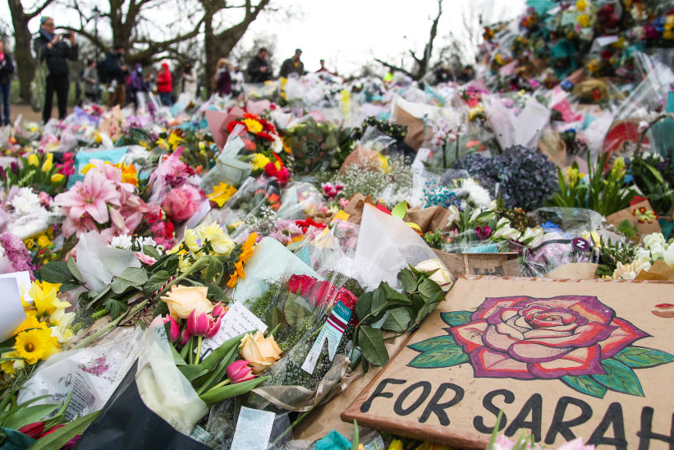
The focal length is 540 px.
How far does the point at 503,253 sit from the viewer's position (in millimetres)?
2207

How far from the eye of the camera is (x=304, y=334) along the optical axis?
163cm

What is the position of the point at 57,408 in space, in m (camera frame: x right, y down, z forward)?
(-0.73, 0.48, 1.40)

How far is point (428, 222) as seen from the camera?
8.22 ft

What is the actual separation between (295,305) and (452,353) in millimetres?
503

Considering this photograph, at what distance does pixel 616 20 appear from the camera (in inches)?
265

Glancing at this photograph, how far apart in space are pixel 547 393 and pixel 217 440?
842 mm

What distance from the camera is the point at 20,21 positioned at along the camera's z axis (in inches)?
413

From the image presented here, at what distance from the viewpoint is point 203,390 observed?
1.46m

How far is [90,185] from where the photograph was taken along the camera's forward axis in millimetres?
2336

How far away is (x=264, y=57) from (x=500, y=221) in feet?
31.8

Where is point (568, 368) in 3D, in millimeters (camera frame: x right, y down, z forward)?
(598, 371, 1401)

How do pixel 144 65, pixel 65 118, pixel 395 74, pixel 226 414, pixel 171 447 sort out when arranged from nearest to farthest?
pixel 171 447 < pixel 226 414 < pixel 65 118 < pixel 395 74 < pixel 144 65

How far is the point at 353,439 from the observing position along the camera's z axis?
1212 millimetres

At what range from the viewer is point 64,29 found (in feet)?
50.7

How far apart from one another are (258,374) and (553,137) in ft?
11.9

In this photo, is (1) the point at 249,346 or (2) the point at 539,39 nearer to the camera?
(1) the point at 249,346

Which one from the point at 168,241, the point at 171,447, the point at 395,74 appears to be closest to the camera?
the point at 171,447

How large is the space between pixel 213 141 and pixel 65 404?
9.29ft

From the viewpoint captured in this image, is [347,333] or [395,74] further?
[395,74]

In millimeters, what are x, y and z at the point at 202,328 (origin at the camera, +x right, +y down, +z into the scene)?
(-393, 304, 1569)

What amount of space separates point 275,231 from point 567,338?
132 centimetres

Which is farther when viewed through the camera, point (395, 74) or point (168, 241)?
point (395, 74)
